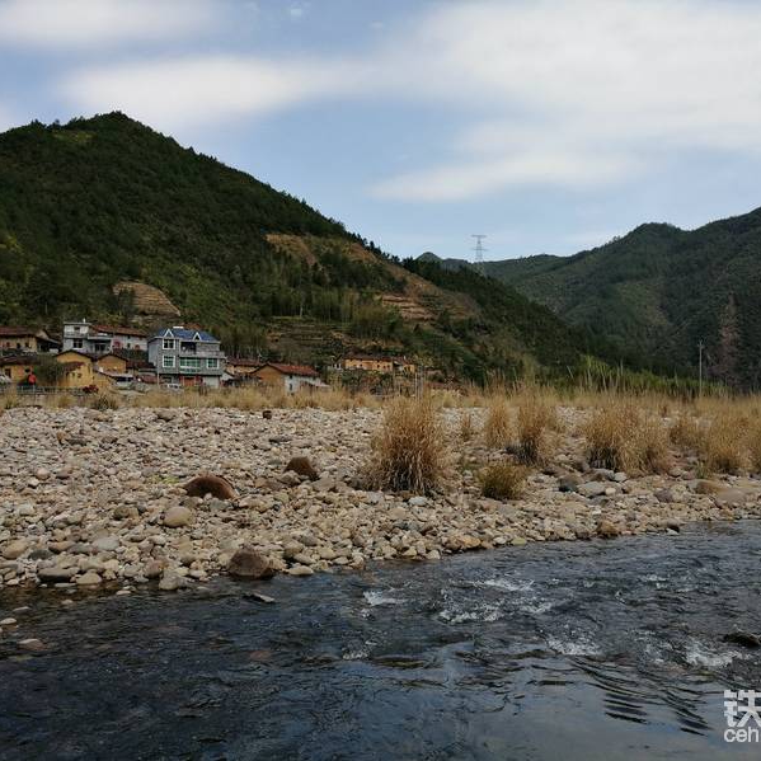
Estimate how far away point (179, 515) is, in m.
7.863
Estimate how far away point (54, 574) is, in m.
6.270
